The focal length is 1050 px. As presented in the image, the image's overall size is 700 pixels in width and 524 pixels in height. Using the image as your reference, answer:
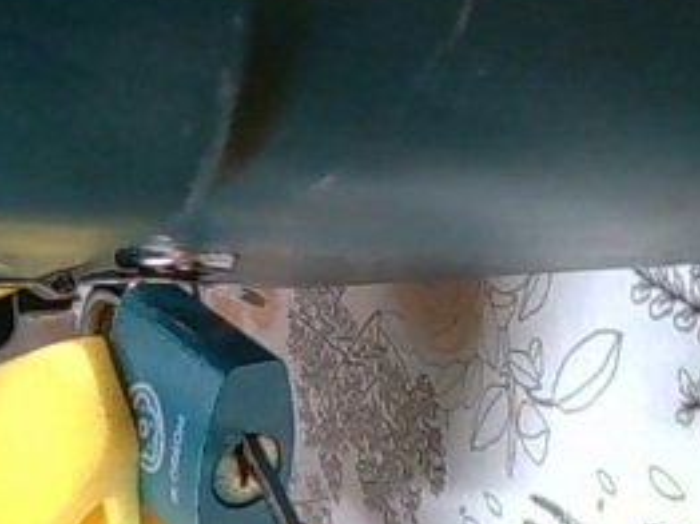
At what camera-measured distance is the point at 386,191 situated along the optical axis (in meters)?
0.06

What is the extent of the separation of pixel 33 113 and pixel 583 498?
122mm

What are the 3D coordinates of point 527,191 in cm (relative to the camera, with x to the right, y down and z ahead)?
(1.1, -0.4, 6.5)

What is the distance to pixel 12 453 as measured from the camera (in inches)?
4.68

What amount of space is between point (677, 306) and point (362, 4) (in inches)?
3.56

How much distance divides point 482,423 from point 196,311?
0.261ft

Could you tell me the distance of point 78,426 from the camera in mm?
117

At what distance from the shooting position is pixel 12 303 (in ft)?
0.67

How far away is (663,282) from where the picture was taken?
0.13m

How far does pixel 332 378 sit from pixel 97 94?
19.9 cm

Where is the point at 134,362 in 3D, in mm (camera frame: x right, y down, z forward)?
(-24, 11, 114)

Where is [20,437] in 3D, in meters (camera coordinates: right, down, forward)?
(-0.038, 0.020, 0.119)

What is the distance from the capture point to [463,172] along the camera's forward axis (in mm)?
62

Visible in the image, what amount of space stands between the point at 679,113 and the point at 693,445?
7.9 cm

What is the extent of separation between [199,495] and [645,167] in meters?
0.06

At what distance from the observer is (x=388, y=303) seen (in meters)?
0.21

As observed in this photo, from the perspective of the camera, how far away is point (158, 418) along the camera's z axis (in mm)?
110

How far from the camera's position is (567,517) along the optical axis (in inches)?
6.20
